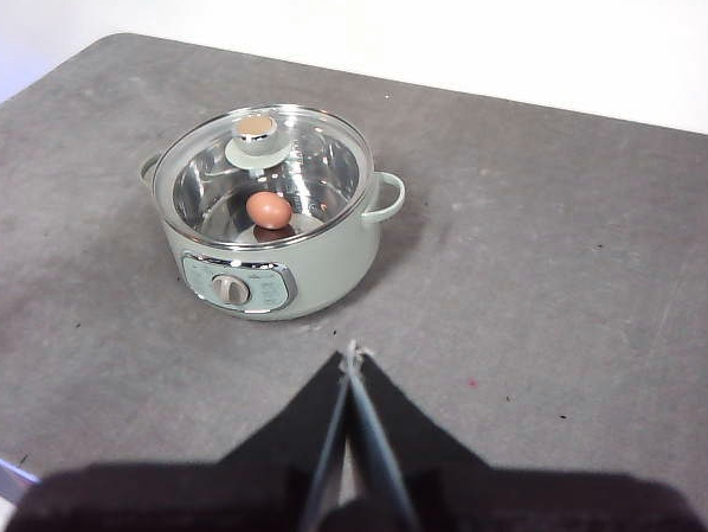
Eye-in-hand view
1. What is the Euclidean distance between the point at 341,269 and the point at 94,27 in centimetres?
93.2 centimeters
2. I'm wondering how far the point at 540,209 is from the reddish-brown egg at 271,209. Report lengths in centimetres.
35.2 centimeters
3. For the point at 596,412 and the reddish-brown egg at 271,209, whose distance to the camera is larger?
the reddish-brown egg at 271,209
4. How far does the camera sit from the point at 276,216 in centimetres?
61.4 centimeters
5. The point at 276,216 to the point at 224,421, how far in centimetres?
23.0 centimeters
6. How do the point at 540,209 and the point at 94,27 compare, which is closer to the camera?
the point at 540,209
